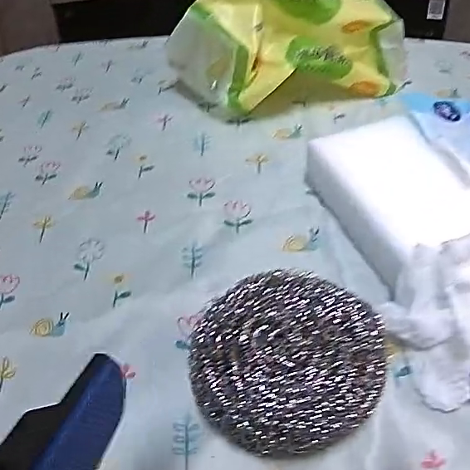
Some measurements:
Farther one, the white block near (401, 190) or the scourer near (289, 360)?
white block
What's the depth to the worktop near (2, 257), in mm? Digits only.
255
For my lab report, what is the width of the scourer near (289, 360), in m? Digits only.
0.074
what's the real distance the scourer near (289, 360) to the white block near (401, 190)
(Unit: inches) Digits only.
4.3
